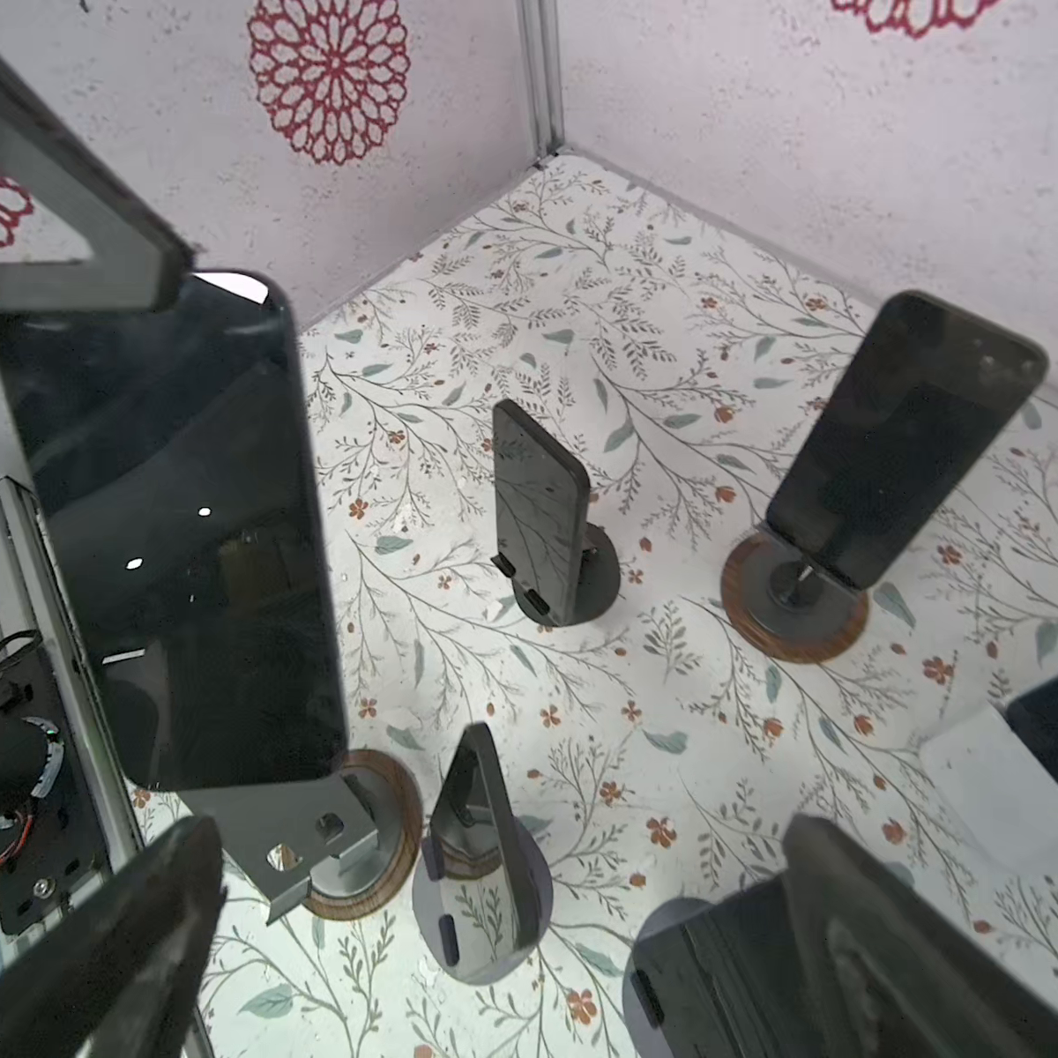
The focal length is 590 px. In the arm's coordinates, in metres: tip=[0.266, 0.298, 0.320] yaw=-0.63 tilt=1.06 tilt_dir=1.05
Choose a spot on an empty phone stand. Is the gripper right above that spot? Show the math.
Empty phone stand: pixel (280, 824)
Going straight down, the gripper lands at: (600, 908)
Gap right in the image: about -0.163 m
Gap up in the image: about 0.036 m
Image right, in the arm's axes = (cos(yaw), sin(yaw)) = (cos(-0.63), sin(-0.63)) = (0.808, -0.589)
Image up, in the arm's axes = (-sin(yaw), cos(yaw)) = (0.589, 0.808)
Move = gap right * image right + gap up * image up = -0.163 * (0.808, -0.589) + 0.036 * (0.589, 0.808) = (-0.111, 0.125) m
New position = tip + move = (0.266, 0.298) + (-0.111, 0.125) = (0.155, 0.423) m
Length of the move = sqrt((-0.111)^2 + 0.125^2) = 0.167 m
Lined up (within 0.02 m)? 0.167 >= 0.02, so no
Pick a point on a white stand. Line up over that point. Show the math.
White stand: pixel (1010, 793)
Going straight down, the gripper lands at: (600, 908)
Gap right in the image: about 0.234 m
Gap up in the image: about 0.048 m
Image right, in the arm's axes = (cos(yaw), sin(yaw)) = (cos(-0.63), sin(-0.63)) = (0.808, -0.589)
Image up, in the arm's axes = (-sin(yaw), cos(yaw)) = (0.589, 0.808)
Move = gap right * image right + gap up * image up = 0.234 * (0.808, -0.589) + 0.048 * (0.589, 0.808) = (0.217, -0.099) m
New position = tip + move = (0.266, 0.298) + (0.217, -0.099) = (0.483, 0.199) m
Length of the move = sqrt(0.217^2 + (-0.099)^2) = 0.239 m
Lined up before the move (within 0.02 m)? 0.239 >= 0.02, so no
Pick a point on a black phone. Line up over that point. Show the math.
Black phone: pixel (178, 532)
Going straight down, the gripper lands at: (600, 908)
Gap right in the image: about -0.093 m
Gap up in the image: about 0.077 m
Image right, in the arm's axes = (cos(yaw), sin(yaw)) = (cos(-0.63), sin(-0.63)) = (0.808, -0.589)
Image up, in the arm's axes = (-sin(yaw), cos(yaw)) = (0.589, 0.808)
Move = gap right * image right + gap up * image up = -0.093 * (0.808, -0.589) + 0.077 * (0.589, 0.808) = (-0.030, 0.117) m
New position = tip + move = (0.266, 0.298) + (-0.030, 0.117) = (0.236, 0.415) m
Length of the move = sqrt((-0.030)^2 + 0.117^2) = 0.121 m
Lined up before the move (within 0.02 m)? 0.121 >= 0.02, so no
